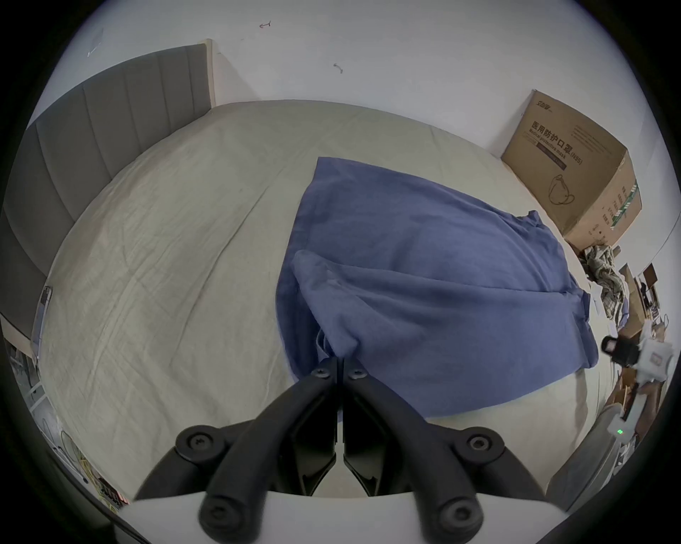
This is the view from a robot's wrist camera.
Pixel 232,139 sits 14.0 inches from the camera.
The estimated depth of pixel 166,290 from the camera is 6.2 inches.
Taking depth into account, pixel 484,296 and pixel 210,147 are 22.5 inches apart.
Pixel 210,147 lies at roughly 13.0 inches from the camera.
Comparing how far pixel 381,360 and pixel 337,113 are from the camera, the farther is pixel 337,113.
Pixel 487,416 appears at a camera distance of 5.6 inches.
